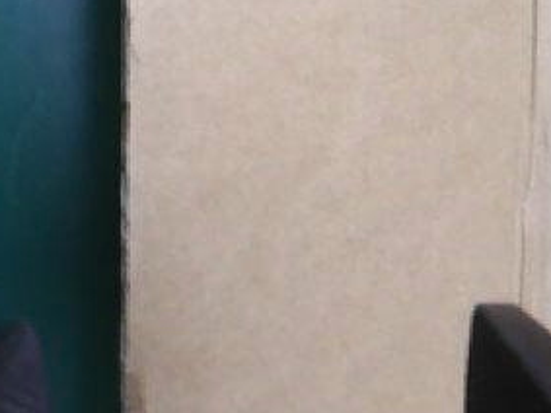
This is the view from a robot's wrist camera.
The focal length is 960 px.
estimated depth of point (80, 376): 8in
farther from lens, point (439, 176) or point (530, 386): point (439, 176)
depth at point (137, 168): 7in
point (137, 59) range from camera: 7in
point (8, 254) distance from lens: 8in
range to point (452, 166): 8in
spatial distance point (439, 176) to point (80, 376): 3in
